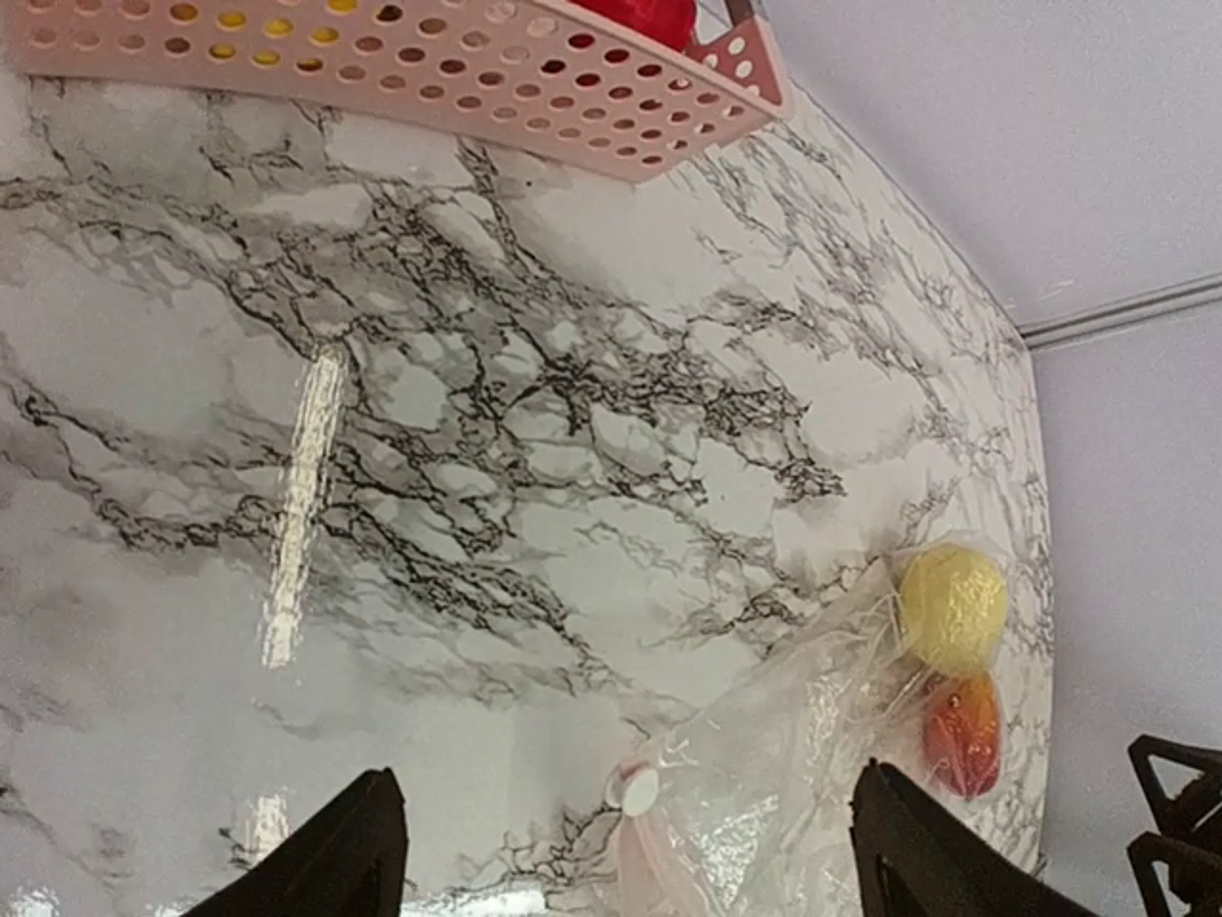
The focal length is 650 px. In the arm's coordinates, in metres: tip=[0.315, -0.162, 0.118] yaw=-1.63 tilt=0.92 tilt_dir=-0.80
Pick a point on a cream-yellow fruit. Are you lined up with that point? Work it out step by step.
Cream-yellow fruit: at (951, 591)
Going straight down, the gripper lands at: (384, 713)
Gap right in the picture ≈ 0.297 m
Gap up in the picture ≈ 0.033 m
Picture right, in the arm's axes = (cos(yaw), sin(yaw)) = (cos(-1.63), sin(-1.63)) = (-0.059, -0.998)
Picture up, in the arm's axes = (-sin(yaw), cos(yaw)) = (0.998, -0.059)
Move = gap right × picture right + gap up × picture up = 0.297 × (-0.059, -0.998) + 0.033 × (0.998, -0.059) = (0.015, -0.298) m
Goal = tip + move = (0.315, -0.162) + (0.015, -0.298) = (0.330, -0.460) m
Length of the move = √(0.015² + (-0.298)²) = 0.298 m
Lined up (within 0.02 m)? 0.298 ≥ 0.02, so no
